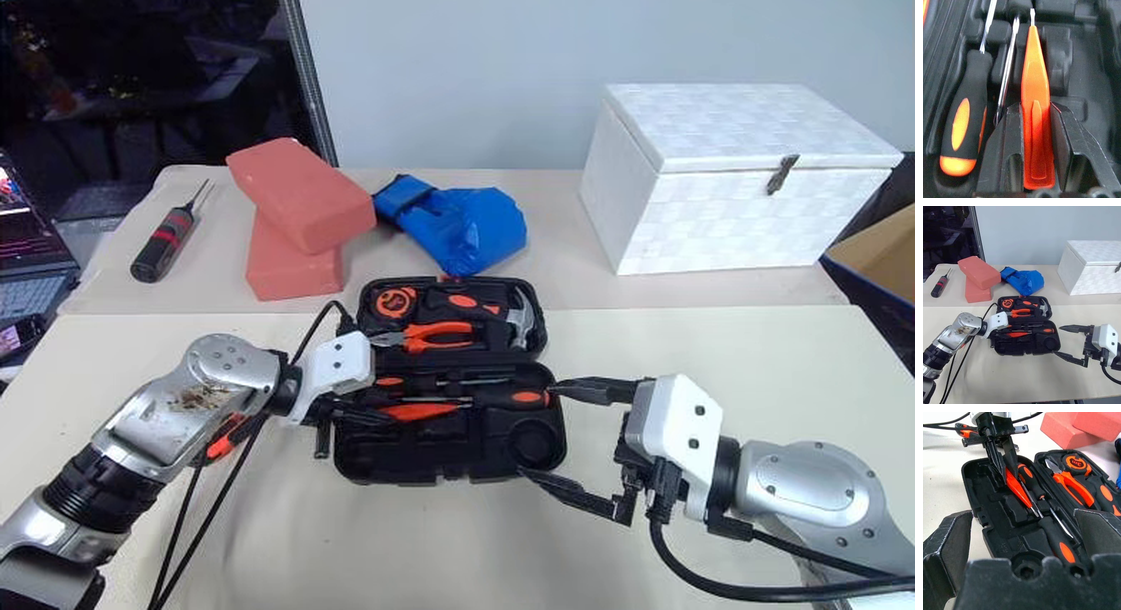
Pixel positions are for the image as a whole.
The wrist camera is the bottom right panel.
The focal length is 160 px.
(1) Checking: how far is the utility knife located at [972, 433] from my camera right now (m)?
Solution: 0.344 m
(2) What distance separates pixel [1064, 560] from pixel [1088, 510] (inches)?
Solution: 5.5 in
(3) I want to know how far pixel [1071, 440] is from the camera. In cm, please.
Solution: 41.4 cm
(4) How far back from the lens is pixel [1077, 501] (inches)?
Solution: 10.8 in
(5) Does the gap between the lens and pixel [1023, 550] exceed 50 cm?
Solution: no
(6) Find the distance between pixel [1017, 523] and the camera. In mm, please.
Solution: 234 mm
